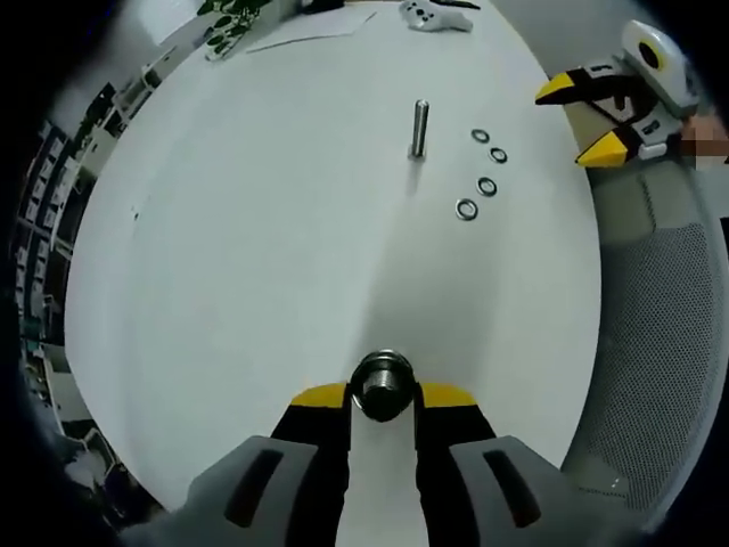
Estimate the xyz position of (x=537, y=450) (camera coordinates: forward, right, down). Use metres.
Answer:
(0.135, 0.139, 0.152)

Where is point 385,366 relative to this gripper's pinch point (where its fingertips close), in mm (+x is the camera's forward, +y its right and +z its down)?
(1, 6, -2)

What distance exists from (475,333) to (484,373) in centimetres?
3.1

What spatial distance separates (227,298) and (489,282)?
0.21 metres

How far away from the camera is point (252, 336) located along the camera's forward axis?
0.558ft

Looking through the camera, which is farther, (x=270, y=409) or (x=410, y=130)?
(x=410, y=130)

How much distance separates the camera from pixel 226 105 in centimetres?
24.0

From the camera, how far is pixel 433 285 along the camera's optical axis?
170 mm

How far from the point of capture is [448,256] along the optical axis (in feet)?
0.57

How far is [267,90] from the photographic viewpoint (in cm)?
23.6

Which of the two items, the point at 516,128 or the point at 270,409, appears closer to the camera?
the point at 270,409

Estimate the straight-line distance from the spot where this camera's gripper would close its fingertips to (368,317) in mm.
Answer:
50

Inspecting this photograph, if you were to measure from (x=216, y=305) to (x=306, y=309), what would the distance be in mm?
90

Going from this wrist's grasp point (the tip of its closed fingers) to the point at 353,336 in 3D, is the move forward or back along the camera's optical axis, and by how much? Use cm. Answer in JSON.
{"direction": "forward", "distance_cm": 4.2}

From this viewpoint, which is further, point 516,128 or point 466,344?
point 516,128

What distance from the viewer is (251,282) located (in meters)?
0.18

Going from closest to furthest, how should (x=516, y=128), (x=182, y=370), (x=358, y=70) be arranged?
(x=182, y=370), (x=516, y=128), (x=358, y=70)

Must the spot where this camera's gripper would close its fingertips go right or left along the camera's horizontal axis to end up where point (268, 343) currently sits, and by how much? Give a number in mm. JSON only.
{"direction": "left", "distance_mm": 84}

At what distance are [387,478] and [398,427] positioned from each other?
5.0 cm

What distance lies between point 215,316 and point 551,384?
294 millimetres

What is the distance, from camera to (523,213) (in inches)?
7.00

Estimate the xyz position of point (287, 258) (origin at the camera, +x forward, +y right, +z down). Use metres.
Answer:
(0.181, -0.072, -0.015)

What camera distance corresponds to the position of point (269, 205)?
0.19m

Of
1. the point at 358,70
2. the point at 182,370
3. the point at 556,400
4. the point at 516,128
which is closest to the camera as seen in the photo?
the point at 556,400

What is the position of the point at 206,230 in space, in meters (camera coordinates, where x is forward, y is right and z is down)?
(0.193, -0.172, -0.046)

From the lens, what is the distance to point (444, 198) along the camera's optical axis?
0.602 feet

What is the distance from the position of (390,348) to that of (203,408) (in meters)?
0.19
